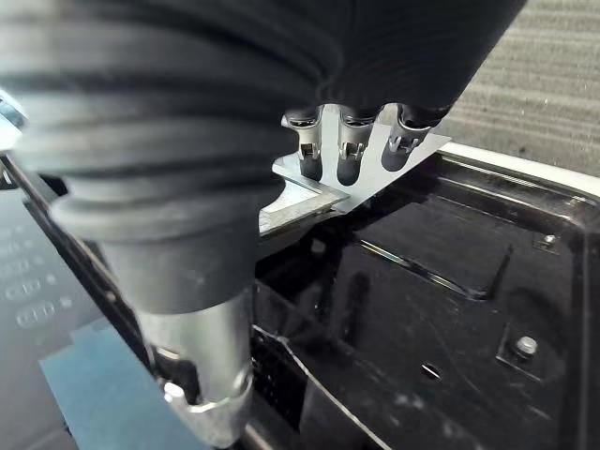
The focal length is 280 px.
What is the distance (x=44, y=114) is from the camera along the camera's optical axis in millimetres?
38

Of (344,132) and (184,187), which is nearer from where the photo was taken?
(184,187)

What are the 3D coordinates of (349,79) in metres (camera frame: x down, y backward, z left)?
(-0.037, -0.066, -0.013)

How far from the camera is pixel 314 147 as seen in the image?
0.16 m

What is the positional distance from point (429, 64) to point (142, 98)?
0.06 metres

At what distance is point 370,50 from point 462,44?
0.069 ft

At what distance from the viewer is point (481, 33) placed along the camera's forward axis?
0.06 metres

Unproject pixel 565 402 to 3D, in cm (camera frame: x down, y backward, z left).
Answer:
(8.1, -13.5, -13.2)

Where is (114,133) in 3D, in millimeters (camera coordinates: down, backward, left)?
(-15, -40, 26)

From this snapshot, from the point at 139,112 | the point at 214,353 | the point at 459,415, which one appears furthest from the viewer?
the point at 459,415

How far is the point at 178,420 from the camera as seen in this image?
0.11 m

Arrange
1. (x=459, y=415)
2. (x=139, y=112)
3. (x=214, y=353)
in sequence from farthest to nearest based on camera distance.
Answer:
(x=459, y=415)
(x=214, y=353)
(x=139, y=112)

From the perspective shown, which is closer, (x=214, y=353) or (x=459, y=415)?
(x=214, y=353)

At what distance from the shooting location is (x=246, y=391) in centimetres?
7.0

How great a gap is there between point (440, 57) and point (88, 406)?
16.4 cm

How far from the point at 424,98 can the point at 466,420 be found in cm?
14.1

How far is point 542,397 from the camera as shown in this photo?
0.14 meters

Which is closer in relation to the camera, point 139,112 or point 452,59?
point 139,112

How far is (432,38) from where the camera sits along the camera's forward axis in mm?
59

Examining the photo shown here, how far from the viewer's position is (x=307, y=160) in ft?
0.57

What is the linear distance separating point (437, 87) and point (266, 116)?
0.169ft

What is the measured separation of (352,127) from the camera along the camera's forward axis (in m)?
0.15

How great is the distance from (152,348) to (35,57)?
2.05 inches
